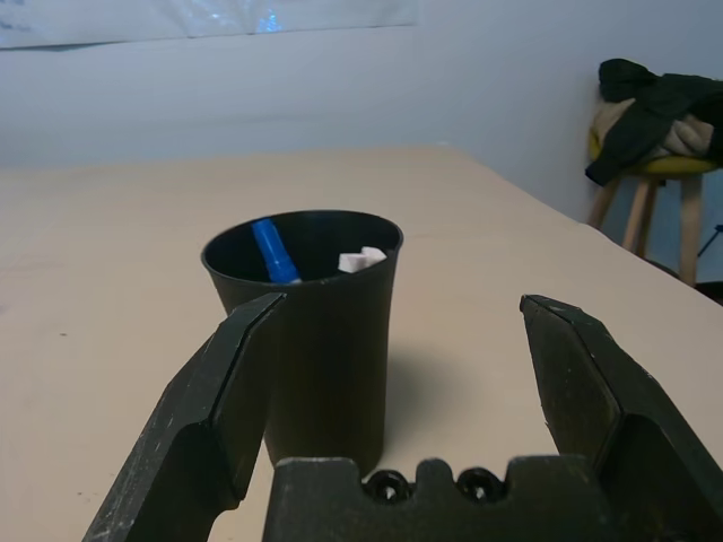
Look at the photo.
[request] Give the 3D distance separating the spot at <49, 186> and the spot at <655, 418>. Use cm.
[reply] Best guess: 103.9 cm.
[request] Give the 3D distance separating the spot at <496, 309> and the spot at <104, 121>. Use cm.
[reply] Best guess: 136.6 cm.
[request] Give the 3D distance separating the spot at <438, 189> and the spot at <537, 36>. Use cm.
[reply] Best guess: 95.6 cm.
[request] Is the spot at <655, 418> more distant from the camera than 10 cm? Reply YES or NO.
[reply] NO
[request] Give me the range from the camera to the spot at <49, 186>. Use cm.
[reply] 85.8 cm.
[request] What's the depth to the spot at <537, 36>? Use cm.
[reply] Somewhere near 132.0 cm.
